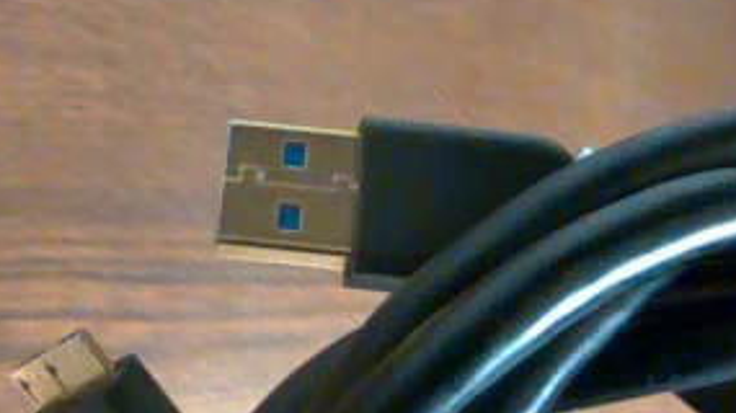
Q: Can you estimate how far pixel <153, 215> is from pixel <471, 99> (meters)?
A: Around 0.161m.
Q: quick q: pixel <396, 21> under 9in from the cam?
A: No.
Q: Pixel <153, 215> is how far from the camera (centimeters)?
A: Around 24.9cm.
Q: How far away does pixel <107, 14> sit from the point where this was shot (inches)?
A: Around 9.9in.
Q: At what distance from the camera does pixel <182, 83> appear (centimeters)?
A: Around 26.5cm.
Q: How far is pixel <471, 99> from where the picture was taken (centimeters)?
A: Around 36.1cm.
